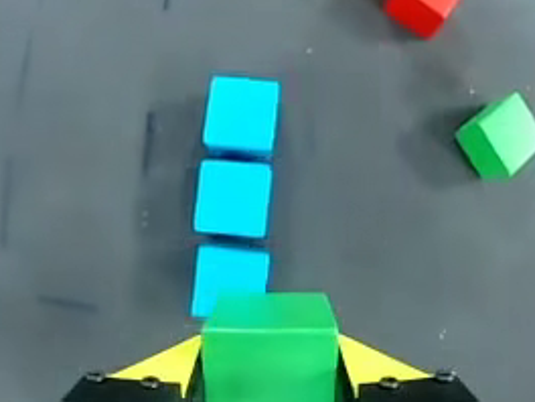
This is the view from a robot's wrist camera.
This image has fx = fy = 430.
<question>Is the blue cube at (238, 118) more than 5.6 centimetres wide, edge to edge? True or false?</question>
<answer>false</answer>
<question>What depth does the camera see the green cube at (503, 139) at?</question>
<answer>18.0 centimetres</answer>
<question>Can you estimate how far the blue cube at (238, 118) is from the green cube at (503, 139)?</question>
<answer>12.4 centimetres</answer>
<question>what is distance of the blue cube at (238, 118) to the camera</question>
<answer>18.0 centimetres</answer>
